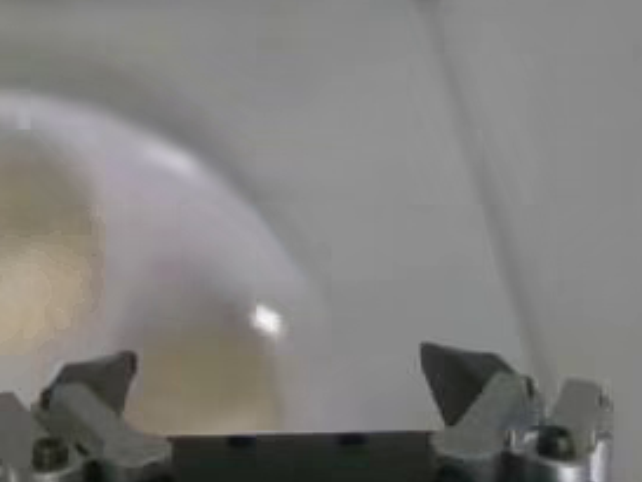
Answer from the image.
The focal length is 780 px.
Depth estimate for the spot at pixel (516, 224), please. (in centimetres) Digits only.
52
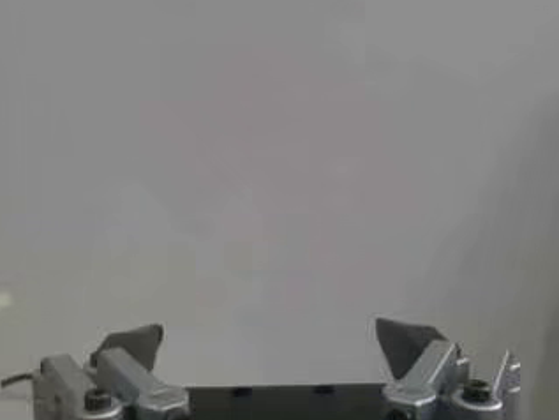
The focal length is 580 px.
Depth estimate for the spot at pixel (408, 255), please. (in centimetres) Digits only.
66
